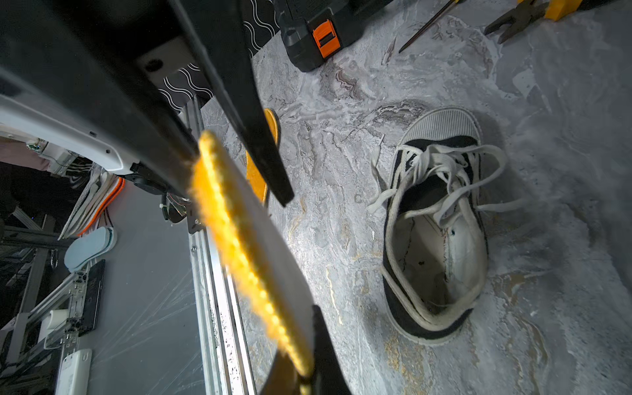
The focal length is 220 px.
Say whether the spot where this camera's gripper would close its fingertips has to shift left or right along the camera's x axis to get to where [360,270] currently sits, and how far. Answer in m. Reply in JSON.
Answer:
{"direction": "right", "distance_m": 0.069}

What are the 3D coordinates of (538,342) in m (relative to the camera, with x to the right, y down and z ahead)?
(0.208, 0.124, 0.197)

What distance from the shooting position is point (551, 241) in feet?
0.70

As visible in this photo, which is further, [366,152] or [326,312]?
[366,152]

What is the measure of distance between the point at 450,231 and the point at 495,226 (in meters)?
0.05

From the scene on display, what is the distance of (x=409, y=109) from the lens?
31.8cm

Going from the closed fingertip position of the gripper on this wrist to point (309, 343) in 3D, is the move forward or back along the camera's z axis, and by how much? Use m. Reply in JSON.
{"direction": "back", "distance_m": 0.028}

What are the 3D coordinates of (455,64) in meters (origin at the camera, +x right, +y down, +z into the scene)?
(0.208, -0.167, 0.306)

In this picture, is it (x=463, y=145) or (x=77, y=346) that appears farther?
(x=77, y=346)

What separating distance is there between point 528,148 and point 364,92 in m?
0.22

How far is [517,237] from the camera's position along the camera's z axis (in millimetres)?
225

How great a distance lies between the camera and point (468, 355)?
8.48 inches

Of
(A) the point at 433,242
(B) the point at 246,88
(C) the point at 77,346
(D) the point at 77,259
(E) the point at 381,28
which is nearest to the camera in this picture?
(B) the point at 246,88

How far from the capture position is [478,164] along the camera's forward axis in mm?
221

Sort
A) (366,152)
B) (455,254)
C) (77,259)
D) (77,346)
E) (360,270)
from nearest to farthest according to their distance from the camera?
(455,254)
(360,270)
(366,152)
(77,346)
(77,259)

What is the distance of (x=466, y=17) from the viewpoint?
320mm

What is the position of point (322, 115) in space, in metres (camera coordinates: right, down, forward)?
(0.029, -0.127, 0.388)

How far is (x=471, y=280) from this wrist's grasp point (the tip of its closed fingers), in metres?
0.17

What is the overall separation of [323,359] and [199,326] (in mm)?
394

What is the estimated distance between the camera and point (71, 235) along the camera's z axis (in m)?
0.72

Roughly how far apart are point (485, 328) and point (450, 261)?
0.07m

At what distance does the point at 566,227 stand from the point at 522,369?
130 mm

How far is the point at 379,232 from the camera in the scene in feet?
0.94

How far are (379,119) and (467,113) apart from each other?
11.5cm

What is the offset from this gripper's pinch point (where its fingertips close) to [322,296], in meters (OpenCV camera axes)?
(0.020, 0.077, 0.200)

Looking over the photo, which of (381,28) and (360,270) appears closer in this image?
(360,270)

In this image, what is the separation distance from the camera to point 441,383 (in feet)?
0.72
